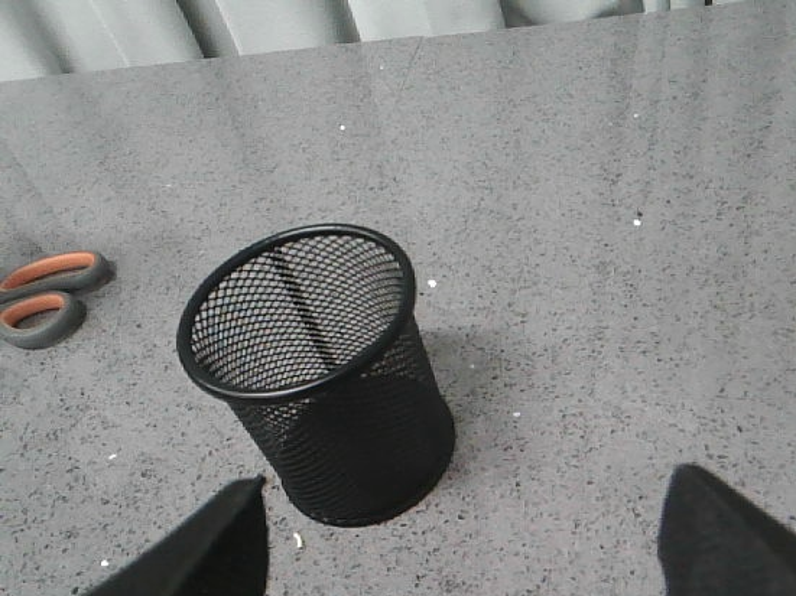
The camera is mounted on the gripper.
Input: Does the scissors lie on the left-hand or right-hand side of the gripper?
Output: Should be left.
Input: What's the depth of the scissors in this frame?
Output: Roughly 44.6cm from the viewpoint.
